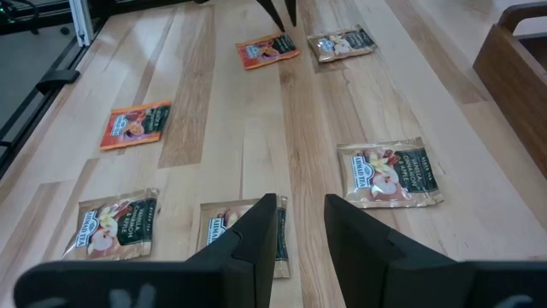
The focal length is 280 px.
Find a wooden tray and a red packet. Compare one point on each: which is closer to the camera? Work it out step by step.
Wooden tray: at (509, 65), depth ~ 25.1 cm
Red packet: at (138, 122), depth ~ 32.3 cm
Compare the depths: 25.1 < 32.3
Closer: wooden tray
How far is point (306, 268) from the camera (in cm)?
20.2
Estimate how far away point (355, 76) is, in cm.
32.5
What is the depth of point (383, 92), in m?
0.303
